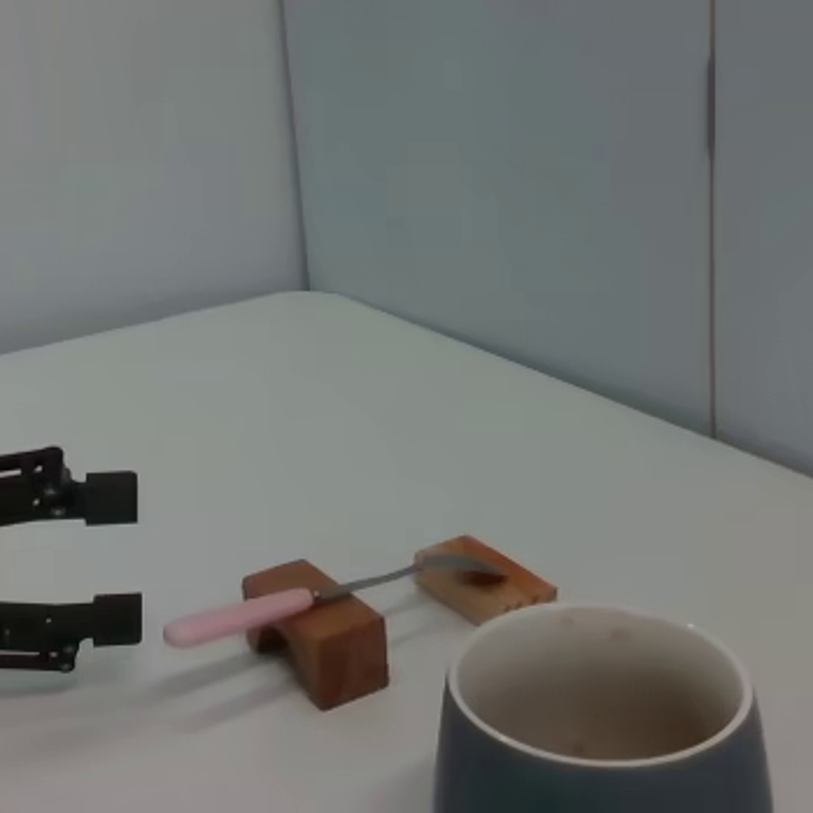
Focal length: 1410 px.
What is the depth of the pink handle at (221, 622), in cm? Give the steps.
Real span ≈ 5.8 cm
Edge pixels: (164, 639), (314, 596)
Apparent span = sqrt((314 - 164)^2 + (639 - 596)^2) = 156 px
Distance = focal length * real span / apparent span = 1410 * 5.8 / 156 = 52.4 cm
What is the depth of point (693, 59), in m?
0.70
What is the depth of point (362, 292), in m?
1.03
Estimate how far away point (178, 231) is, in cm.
103.7
